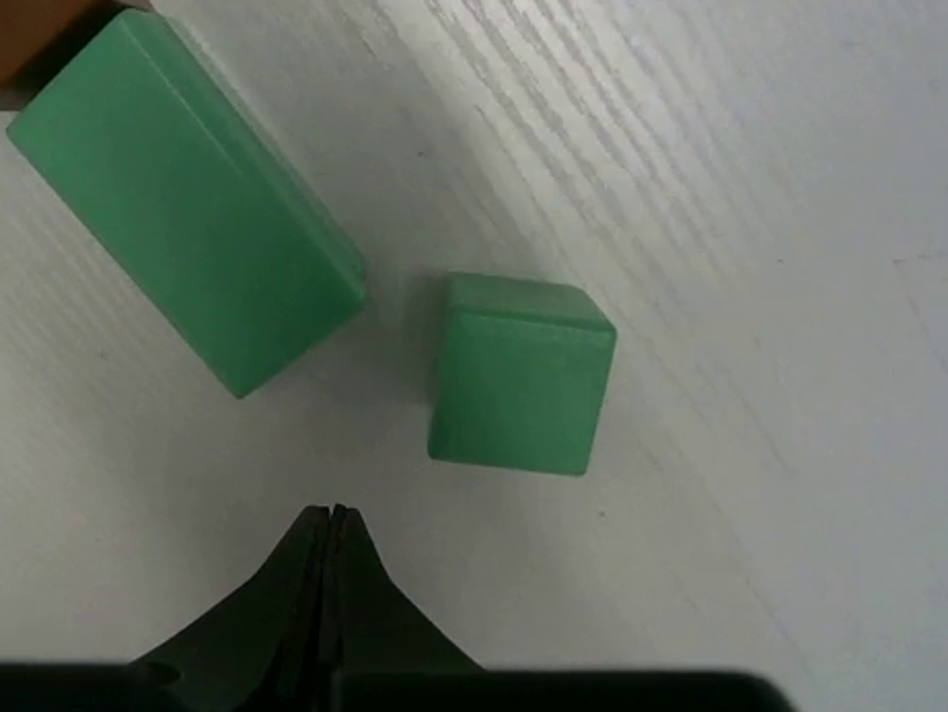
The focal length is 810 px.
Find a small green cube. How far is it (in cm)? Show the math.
Position in the image: (521, 373)
Opposite edges: (437, 365), (605, 384)
Apparent span = √((605 − 437)² + (384 − 365)²) = 169 px
Actual span ≈ 3.0 cm
Distance from the camera = focal length × actual span / apparent span = 810 × 3.0 / 169 = 14.4 cm
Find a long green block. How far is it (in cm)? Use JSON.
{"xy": [188, 223], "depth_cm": 13.5}
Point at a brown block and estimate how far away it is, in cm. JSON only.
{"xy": [13, 9], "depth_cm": 12.4}
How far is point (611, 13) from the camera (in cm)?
14.5
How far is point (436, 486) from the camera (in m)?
0.184
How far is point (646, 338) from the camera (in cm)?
16.8
